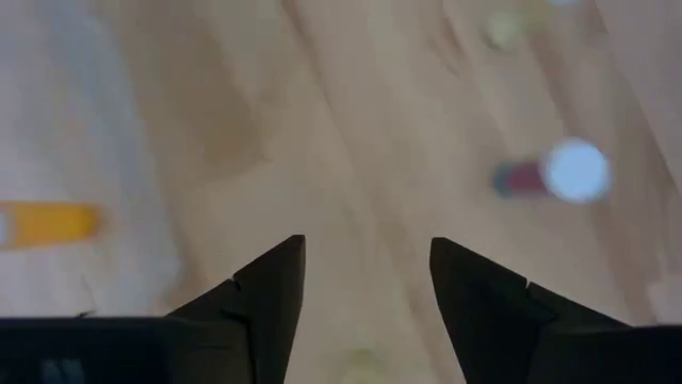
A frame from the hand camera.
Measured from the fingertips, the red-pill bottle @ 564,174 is 98 mm away.
